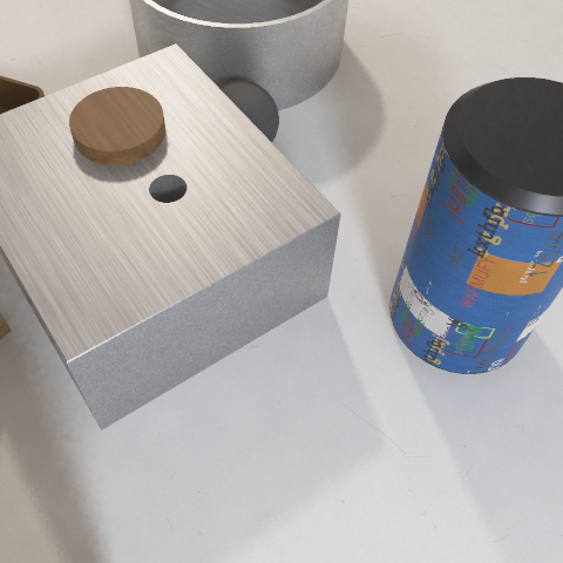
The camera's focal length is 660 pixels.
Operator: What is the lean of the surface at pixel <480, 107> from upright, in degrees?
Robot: 90°
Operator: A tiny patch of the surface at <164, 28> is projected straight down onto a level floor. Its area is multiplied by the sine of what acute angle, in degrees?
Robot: 0°
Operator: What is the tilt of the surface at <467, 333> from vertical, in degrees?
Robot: 0°
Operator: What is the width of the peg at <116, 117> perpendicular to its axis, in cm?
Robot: 4.2 cm
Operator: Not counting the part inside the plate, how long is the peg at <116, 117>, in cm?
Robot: 0.9 cm
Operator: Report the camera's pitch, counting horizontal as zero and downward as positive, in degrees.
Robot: 56°
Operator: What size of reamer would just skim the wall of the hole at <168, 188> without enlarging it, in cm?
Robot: 1.6 cm
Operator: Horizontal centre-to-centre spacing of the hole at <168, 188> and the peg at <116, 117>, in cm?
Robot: 4.3 cm
